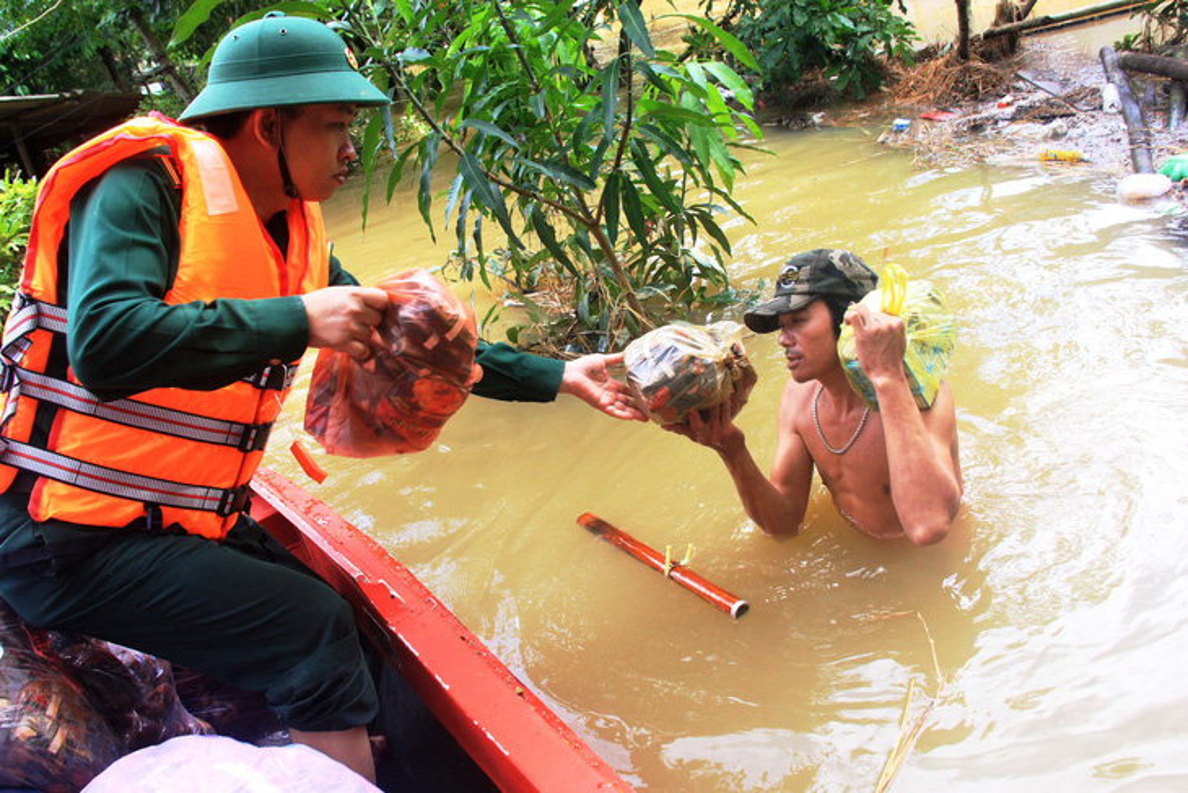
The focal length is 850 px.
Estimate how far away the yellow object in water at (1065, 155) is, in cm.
590.2
